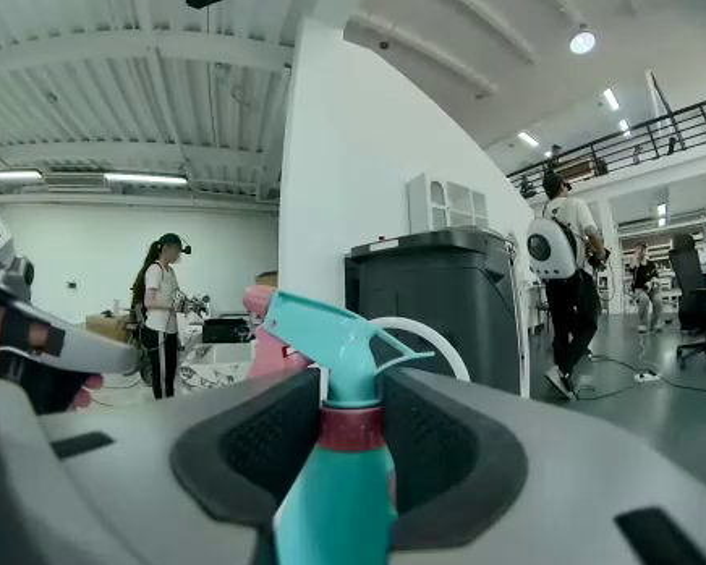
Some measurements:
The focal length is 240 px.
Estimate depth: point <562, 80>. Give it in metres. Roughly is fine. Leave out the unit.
3.10

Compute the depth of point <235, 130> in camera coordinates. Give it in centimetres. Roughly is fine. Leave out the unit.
243

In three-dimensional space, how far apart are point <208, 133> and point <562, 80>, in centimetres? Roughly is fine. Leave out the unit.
673

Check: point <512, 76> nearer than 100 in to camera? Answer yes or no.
no

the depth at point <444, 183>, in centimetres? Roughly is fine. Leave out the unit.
227

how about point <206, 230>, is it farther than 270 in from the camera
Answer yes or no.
no

